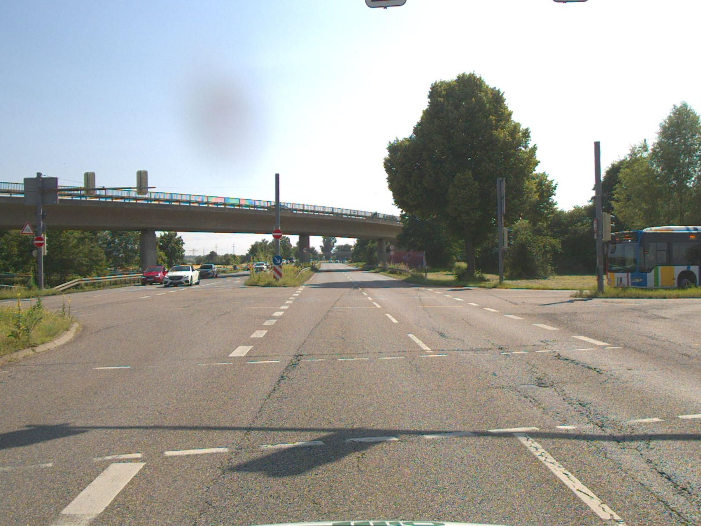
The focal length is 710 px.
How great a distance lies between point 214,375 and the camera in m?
9.43

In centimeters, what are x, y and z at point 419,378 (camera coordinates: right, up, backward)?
(90, -145, -934)

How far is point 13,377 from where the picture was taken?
9310 mm

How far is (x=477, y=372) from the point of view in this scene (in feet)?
32.3

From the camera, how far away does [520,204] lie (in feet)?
163

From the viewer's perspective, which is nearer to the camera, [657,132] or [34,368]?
[34,368]

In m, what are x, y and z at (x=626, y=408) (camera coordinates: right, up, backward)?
(2.92, -1.47, -7.49)

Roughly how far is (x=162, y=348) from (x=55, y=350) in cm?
178

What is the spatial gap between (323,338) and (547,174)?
138ft

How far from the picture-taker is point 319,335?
14618 millimetres

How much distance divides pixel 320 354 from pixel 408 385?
3081 mm

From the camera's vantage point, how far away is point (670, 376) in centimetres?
954

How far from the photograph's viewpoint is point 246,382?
8978mm

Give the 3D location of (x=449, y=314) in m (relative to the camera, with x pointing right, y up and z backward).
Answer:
(2.87, -1.42, -20.51)

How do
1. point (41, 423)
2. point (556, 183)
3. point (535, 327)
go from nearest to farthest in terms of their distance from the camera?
point (41, 423), point (535, 327), point (556, 183)

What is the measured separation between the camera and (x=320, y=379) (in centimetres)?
935

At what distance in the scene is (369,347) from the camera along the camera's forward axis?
41.5 ft

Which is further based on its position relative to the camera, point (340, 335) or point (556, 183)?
point (556, 183)

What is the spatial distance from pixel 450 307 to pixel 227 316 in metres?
7.59

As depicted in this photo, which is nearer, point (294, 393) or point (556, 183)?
point (294, 393)

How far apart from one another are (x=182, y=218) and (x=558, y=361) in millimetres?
66249

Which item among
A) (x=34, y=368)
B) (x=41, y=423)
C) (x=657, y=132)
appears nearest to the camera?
(x=41, y=423)

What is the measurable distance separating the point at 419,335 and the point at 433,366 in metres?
4.17
